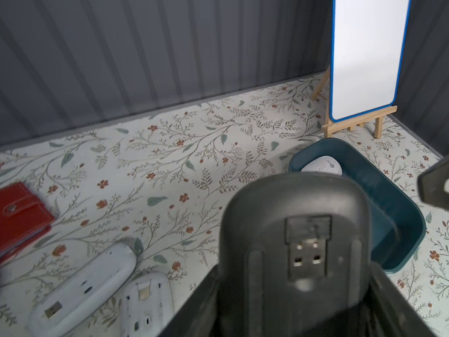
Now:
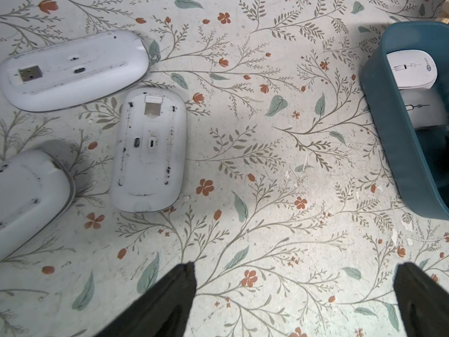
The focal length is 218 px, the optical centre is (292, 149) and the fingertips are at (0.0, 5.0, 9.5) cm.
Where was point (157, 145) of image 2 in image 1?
[151, 320]
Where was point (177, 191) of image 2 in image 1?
out of view
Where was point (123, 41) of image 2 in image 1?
[116, 253]
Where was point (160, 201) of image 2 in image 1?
out of view
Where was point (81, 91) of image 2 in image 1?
[89, 305]
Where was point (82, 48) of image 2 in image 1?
[88, 273]
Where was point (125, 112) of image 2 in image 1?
[124, 306]
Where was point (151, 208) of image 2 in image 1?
out of view
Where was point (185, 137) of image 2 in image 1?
[171, 302]
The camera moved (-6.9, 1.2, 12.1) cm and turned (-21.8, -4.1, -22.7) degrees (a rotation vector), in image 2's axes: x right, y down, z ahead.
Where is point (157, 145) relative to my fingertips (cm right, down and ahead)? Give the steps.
In image 1: (151, 320)
Lens distortion: small, but non-square pixels can throw off triangulation
Depth by eye ≈ 19.9 cm
Right of the camera = (x - centre x) × depth / focal length = (157 - 292) × 19.9 / 218 = -12.3 cm
Down from the camera = (y - centre y) × depth / focal length = (145 - 149) × 19.9 / 218 = -0.4 cm
From the fingertips = (right, down, depth) - fingertips = (-12.3, -0.4, 19.9) - (0.0, 5.0, 9.5) = (-12.3, -5.4, 10.4) cm
Between the fingers? no
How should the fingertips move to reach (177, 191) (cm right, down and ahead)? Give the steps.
In image 1: out of view, so can't triangulate
Depth by eye ≈ 20.0 cm
Right of the camera ≈ -10.5 cm
Down from the camera ≈ 3.6 cm
From the fingertips = (right, down, depth) - fingertips = (-10.5, 3.6, 20.0) - (0.0, 5.0, 9.5) = (-10.5, -1.4, 10.5) cm
Between the fingers? no
